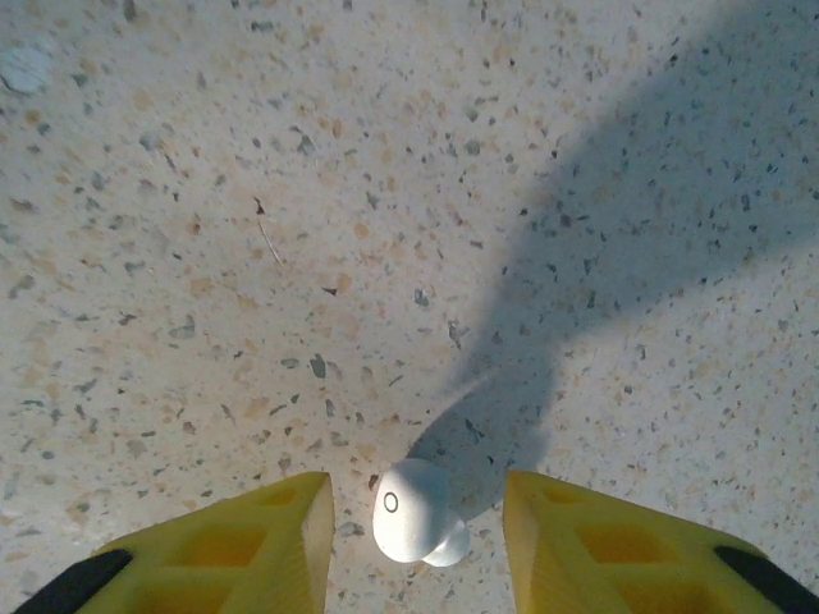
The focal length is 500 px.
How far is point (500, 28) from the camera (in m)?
0.11
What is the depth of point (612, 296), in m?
0.13
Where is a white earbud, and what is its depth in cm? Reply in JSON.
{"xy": [416, 527], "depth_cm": 10.1}
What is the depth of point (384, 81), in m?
0.10
